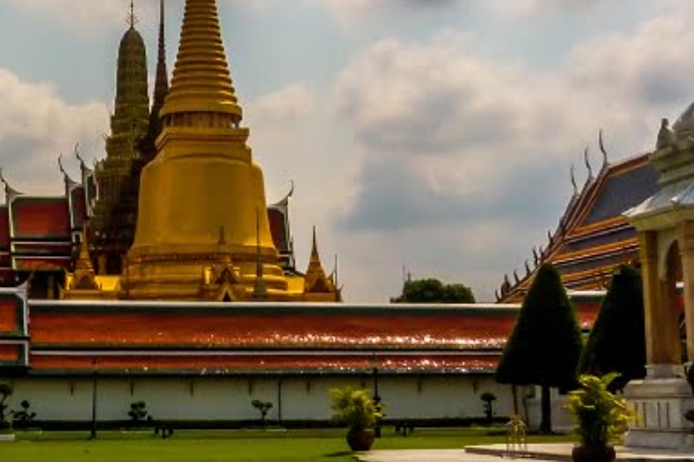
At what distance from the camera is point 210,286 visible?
6373 centimetres

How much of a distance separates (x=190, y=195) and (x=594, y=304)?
20.1 m

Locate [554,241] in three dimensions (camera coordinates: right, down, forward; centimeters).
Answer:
(1099, 50, 8048)

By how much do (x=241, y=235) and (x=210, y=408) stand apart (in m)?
19.0

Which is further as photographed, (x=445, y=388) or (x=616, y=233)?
(x=616, y=233)

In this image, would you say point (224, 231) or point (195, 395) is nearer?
point (195, 395)

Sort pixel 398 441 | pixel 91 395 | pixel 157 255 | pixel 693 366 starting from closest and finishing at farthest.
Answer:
pixel 693 366, pixel 398 441, pixel 91 395, pixel 157 255

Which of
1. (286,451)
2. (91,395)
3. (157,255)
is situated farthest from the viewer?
(157,255)

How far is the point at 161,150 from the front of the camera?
71182 mm

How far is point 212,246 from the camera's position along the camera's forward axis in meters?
66.8

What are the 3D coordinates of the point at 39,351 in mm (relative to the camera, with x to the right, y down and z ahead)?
(-10115, 4003, 48334)

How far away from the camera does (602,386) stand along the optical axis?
2117 cm

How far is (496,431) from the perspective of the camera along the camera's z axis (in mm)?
47397

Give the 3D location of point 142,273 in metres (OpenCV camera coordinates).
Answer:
(-9.27, 1.96, 67.10)

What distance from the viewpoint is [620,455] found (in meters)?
25.4

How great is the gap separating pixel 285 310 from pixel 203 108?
60.2ft

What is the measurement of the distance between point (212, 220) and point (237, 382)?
18.9 metres

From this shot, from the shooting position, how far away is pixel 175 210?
224 ft

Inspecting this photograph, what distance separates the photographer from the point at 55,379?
4796 centimetres

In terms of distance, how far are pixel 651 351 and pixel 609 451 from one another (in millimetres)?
9037

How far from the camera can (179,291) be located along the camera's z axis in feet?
215

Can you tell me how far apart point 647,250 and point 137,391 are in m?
23.7

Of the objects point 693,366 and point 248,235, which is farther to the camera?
point 248,235
